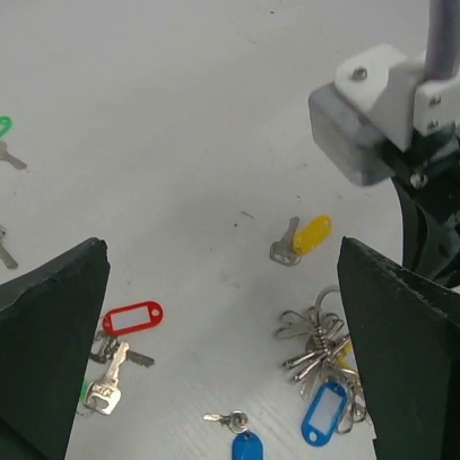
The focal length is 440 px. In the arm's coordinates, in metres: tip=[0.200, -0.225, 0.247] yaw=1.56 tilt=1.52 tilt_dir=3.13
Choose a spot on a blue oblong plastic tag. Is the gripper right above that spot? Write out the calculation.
Blue oblong plastic tag: at (328, 406)
Spot straight below the gripper: (195, 397)
Offset right in the picture ≈ 0.101 m
Offset up in the picture ≈ -0.003 m
Picture right, in the arm's axes = (cos(yaw), sin(yaw)) = (cos(1.56), sin(1.56)) = (0.011, 1.000)
Picture up, in the arm's axes = (-sin(yaw), cos(yaw)) = (-1.000, 0.011)
Move = offset right × picture right + offset up × picture up = 0.101 × (0.011, 1.000) + (-0.003) × (-1.000, 0.011) = (0.004, 0.101) m
New position = tip + move = (0.200, -0.225) + (0.004, 0.101) = (0.204, -0.124) m
Length of the move = √(0.004² + 0.101²) = 0.101 m
Lined up (within 0.02 m)? 0.101 ≥ 0.02, so no
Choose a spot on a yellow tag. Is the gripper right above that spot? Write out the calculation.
Yellow tag: at (312, 234)
Spot straight below the gripper: (195, 397)
Offset right in the picture ≈ 0.099 m
Offset up in the picture ≈ 0.140 m
Picture right, in the arm's axes = (cos(yaw), sin(yaw)) = (cos(1.56), sin(1.56)) = (0.011, 1.000)
Picture up, in the arm's axes = (-sin(yaw), cos(yaw)) = (-1.000, 0.011)
Move = offset right × picture right + offset up × picture up = 0.099 × (0.011, 1.000) + 0.140 × (-1.000, 0.011) = (-0.139, 0.101) m
New position = tip + move = (0.200, -0.225) + (-0.139, 0.101) = (0.061, -0.124) m
Length of the move = √((-0.139)² + 0.101²) = 0.172 m
Lined up (within 0.02 m)? 0.172 ≥ 0.02, so no
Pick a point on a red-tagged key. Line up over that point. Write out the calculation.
Red-tagged key: at (141, 315)
Spot straight below the gripper: (195, 397)
Offset right in the picture ≈ -0.048 m
Offset up in the picture ≈ 0.060 m
Picture right, in the arm's axes = (cos(yaw), sin(yaw)) = (cos(1.56), sin(1.56)) = (0.011, 1.000)
Picture up, in the arm's axes = (-sin(yaw), cos(yaw)) = (-1.000, 0.011)
Move = offset right × picture right + offset up × picture up = -0.048 × (0.011, 1.000) + 0.060 × (-1.000, 0.011) = (-0.061, -0.047) m
New position = tip + move = (0.200, -0.225) + (-0.061, -0.047) = (0.139, -0.272) m
Length of the move = √((-0.061)² + (-0.047)²) = 0.077 m
Lined up already (within 0.02 m)? 0.077 ≥ 0.02, so no
